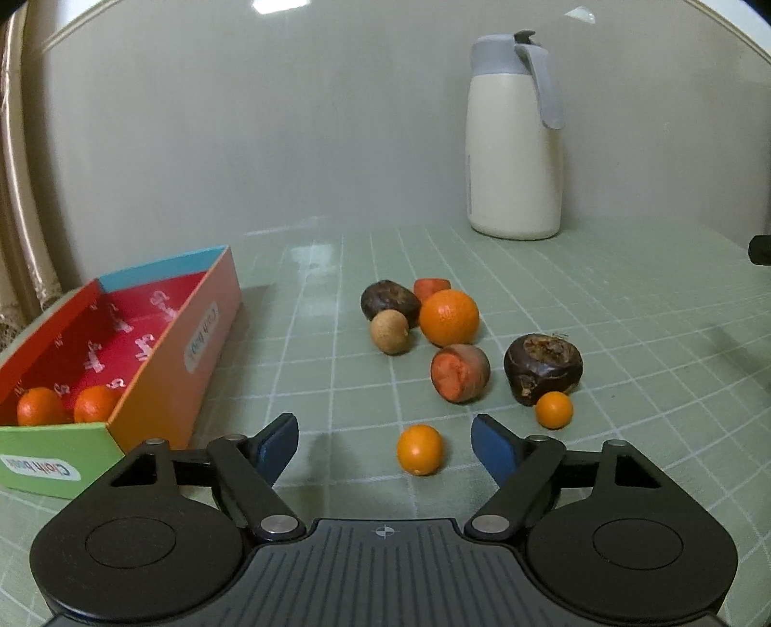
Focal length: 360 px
Input: If the image is rotated 180 degrees, which side of the tan longan does the cream thermos jug end up on: left or right?
Output: Left
Input: For which would a laser rangefinder at the camera measure a shorter light flight time: the cream thermos jug or the tan longan?
Output: The tan longan
Input: Switching this landscape shot to portrait by rotating it 90 degrees to the right, is the tan longan above or below the cream thermos jug?
Output: Above
